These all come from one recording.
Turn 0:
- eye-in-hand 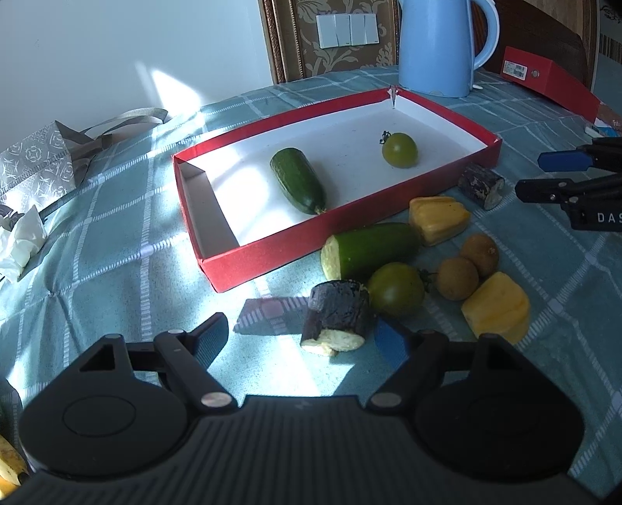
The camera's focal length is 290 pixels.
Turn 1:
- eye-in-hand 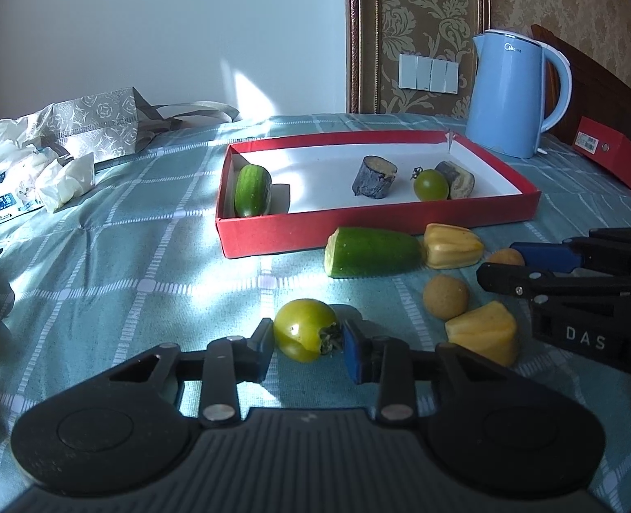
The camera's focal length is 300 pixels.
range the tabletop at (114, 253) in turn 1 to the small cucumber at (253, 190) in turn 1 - 13.8 centimeters
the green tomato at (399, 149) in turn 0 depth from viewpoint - 25.0 centimeters
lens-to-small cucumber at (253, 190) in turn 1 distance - 24.4 centimeters
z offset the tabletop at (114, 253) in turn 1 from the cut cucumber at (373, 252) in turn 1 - 3.6 centimeters
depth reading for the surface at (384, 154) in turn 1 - 37.9 centimeters
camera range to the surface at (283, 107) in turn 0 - 43.5 centimeters
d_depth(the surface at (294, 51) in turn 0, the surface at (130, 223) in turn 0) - 29.0 centimeters
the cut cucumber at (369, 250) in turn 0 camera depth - 17.0 centimeters
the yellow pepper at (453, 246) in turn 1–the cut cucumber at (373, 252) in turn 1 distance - 6.2 centimeters
